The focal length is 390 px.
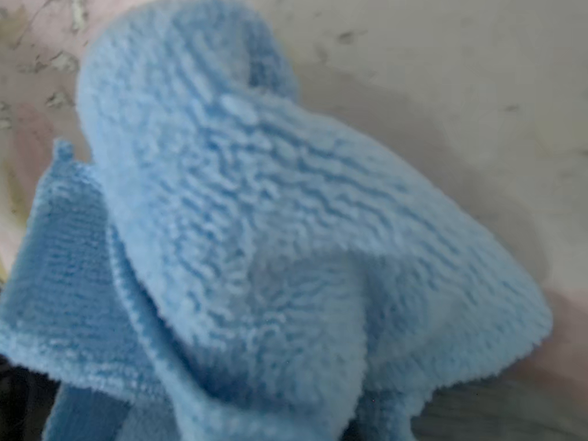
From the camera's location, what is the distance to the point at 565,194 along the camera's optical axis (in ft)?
0.30

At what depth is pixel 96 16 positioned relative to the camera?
0.14m

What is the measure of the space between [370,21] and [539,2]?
36 mm

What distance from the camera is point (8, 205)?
234mm

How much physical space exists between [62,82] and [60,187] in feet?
0.31

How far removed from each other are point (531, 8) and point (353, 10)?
1.54 inches

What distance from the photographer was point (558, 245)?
0.320 feet

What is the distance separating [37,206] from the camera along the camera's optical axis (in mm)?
90

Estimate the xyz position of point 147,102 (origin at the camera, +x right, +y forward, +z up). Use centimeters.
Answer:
(-2.3, 5.8, 1.7)

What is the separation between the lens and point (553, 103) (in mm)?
85

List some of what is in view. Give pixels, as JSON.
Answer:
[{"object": "bunched blue cloth", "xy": [268, 234]}]

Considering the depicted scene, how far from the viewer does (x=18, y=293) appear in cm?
8.4

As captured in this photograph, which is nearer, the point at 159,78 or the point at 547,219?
the point at 159,78

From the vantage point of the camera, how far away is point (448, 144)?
0.10 meters

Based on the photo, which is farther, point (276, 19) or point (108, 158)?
point (276, 19)

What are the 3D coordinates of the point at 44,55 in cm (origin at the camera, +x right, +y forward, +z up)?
(-10.6, 15.9, 6.6)
